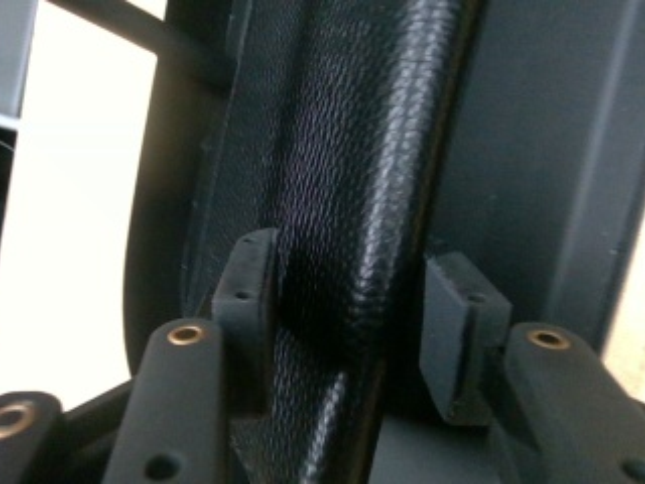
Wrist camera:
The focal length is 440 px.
Estimate the distance between the camera and the spot at (500,372). Measure in mm. Answer: Roughly 66mm
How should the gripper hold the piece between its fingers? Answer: Close gently and evenly from both sides so the surface doesn't get scuffed or dented.
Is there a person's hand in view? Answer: No, there's no hand in the photo.
Quick one: depth of the spot at (85,361), in mm? Answer: Roughly 240mm
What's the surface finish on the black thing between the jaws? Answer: Pebbled, leather-like grain
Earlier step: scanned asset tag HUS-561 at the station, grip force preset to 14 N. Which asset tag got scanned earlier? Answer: The scanned asset tag was HUS-561.
What depth would a depth sensor at the camera report for the spot located at (355,220), in mm? Answer: Roughly 90mm
